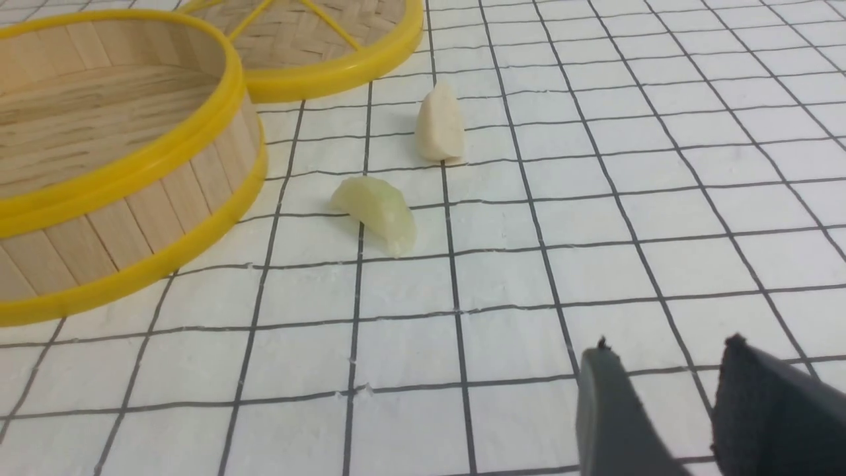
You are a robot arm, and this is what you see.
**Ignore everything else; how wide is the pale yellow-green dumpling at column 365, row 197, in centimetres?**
about 3 cm

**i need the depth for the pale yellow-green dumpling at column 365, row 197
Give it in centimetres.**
about 32 cm

